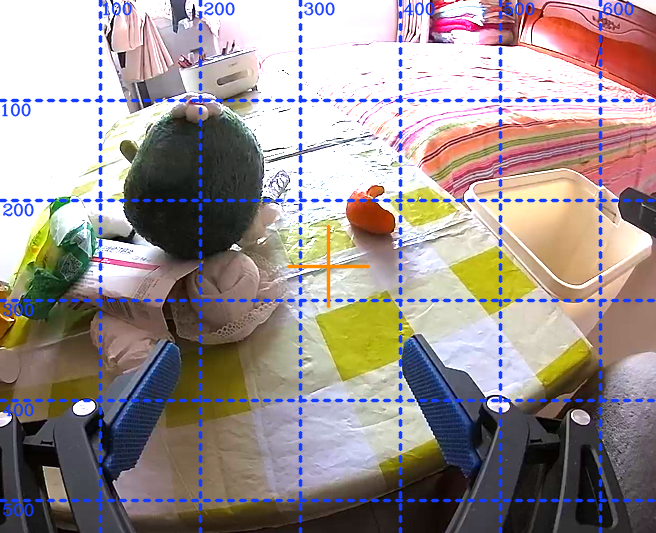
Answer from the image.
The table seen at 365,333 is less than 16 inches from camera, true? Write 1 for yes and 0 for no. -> 1
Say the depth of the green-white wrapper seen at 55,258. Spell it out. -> eight inches
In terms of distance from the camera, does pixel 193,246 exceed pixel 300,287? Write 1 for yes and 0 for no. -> 0
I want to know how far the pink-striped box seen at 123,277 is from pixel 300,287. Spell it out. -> five inches
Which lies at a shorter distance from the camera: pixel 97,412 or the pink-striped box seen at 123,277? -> pixel 97,412
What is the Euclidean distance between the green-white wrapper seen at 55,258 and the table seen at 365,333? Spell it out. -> ten inches
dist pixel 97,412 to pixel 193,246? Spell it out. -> five inches
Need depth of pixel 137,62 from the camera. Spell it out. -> fifty inches
